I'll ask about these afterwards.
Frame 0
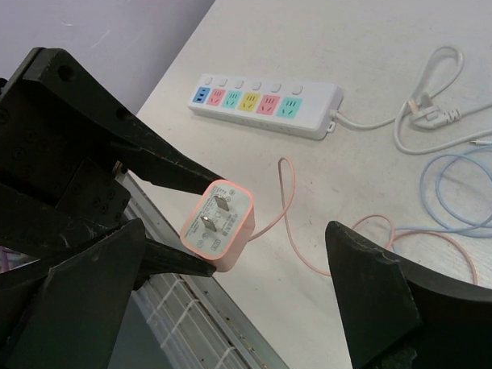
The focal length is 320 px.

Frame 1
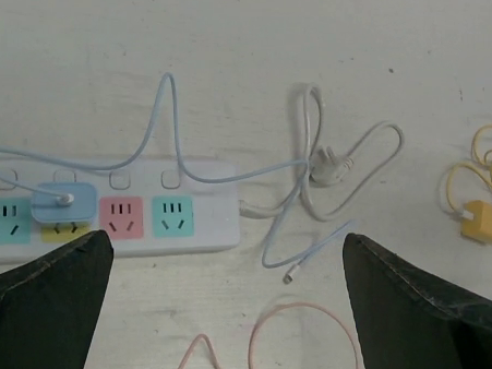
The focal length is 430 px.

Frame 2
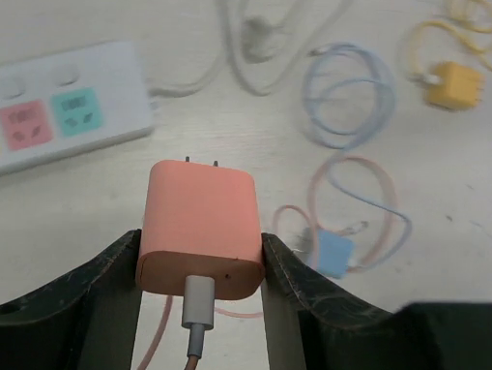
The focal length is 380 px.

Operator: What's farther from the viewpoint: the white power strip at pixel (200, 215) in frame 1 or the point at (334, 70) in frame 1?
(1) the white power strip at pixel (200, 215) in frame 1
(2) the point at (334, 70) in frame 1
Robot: (2)
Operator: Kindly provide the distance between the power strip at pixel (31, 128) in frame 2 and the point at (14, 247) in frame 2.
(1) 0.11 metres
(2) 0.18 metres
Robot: (1)
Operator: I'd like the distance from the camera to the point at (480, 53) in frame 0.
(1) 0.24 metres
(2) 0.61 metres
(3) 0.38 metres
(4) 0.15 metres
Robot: (3)
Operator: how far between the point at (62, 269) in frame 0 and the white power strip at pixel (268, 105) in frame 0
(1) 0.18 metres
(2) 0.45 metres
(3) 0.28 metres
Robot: (2)
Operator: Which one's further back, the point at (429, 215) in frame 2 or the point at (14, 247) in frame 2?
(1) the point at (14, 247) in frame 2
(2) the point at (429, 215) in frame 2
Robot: (2)
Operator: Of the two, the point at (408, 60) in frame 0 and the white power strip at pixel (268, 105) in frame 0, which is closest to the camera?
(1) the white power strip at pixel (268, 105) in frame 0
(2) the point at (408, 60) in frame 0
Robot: (2)
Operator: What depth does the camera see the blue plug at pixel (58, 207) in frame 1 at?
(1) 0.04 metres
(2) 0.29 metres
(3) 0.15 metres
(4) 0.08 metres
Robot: (2)
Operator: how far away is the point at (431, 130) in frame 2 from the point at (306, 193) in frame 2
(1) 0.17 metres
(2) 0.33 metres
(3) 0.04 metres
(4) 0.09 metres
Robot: (1)
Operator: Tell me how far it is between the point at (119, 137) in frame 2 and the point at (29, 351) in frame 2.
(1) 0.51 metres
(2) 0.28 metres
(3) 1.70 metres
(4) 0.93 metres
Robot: (2)
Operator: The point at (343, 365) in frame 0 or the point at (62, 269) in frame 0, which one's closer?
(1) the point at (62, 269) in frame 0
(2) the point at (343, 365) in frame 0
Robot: (1)
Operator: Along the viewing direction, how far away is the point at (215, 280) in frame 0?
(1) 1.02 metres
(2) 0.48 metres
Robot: (2)
